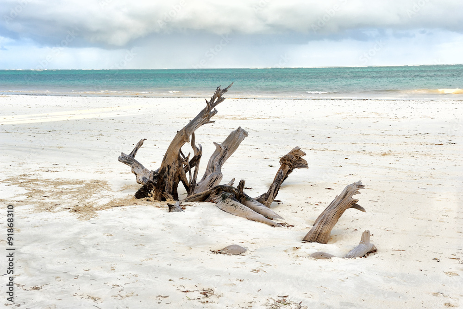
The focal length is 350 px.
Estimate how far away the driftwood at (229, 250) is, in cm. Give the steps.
Opposite edges: (211, 250), (246, 249)
Real size ≈ 31.8 cm
Apparent size = √((246 − 211)² + (250 − 249)²) = 35 px
Depth = focal length × real size ÷ apparent size = 350 × 31.8 ÷ 35 = 318.0 cm
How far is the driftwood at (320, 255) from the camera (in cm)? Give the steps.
Opposite edges: (309, 256), (335, 256)
Real size ≈ 22.6 cm
Apparent size = 335 − 309 = 26 px
Depth = focal length × real size ÷ apparent size = 350 × 22.6 ÷ 26 = 304.2 cm
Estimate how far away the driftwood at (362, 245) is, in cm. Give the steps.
Opposite edges: (344, 257), (374, 245)
Real size ≈ 30.1 cm
Apparent size = √((374 − 344)² + (257 − 245)²) = 32 px
Depth = focal length × real size ÷ apparent size = 350 × 30.1 ÷ 32 = 329.2 cm
